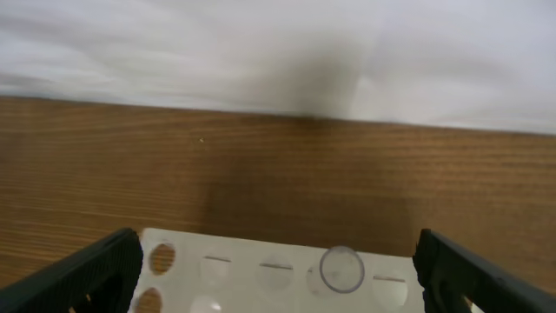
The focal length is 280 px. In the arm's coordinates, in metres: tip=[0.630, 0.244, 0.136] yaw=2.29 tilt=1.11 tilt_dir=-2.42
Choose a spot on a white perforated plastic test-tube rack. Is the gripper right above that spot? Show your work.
White perforated plastic test-tube rack: pixel (232, 275)
Where the gripper would land: (288, 267)
Error right in the picture ~ -0.029 m
Error up in the picture ~ -0.005 m
Picture right, in the arm's axes = (cos(yaw), sin(yaw)) = (cos(2.29), sin(2.29)) = (-0.659, 0.752)
Picture up, in the arm's axes = (-sin(yaw), cos(yaw)) = (-0.752, -0.659)
Move = error right * picture right + error up * picture up = -0.029 * (-0.659, 0.752) + (-0.005) * (-0.752, -0.659) = (0.023, -0.019) m
New position = tip + move = (0.630, 0.244) + (0.023, -0.019) = (0.653, 0.225) m
Length of the move = sqrt(0.023**2 + (-0.019)**2) = 0.030 m
Lined up (within 0.02 m)? 0.030 >= 0.02, so no
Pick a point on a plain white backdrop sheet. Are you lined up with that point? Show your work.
Plain white backdrop sheet: pixel (429, 62)
Where the gripper would land: (288, 267)
Error right in the picture ~ 0.107 m
Error up in the picture ~ 0.154 m
Picture right, in the arm's axes = (cos(yaw), sin(yaw)) = (cos(2.29), sin(2.29)) = (-0.659, 0.752)
Picture up, in the arm's axes = (-sin(yaw), cos(yaw)) = (-0.752, -0.659)
Move = error right * picture right + error up * picture up = 0.107 * (-0.659, 0.752) + 0.154 * (-0.752, -0.659) = (-0.186, -0.021) m
New position = tip + move = (0.630, 0.244) + (-0.186, -0.021) = (0.444, 0.223) m
Length of the move = sqrt((-0.186)**2 + (-0.021)**2) = 0.187 m
Lined up (within 0.02 m)? 0.187 >= 0.02, so no
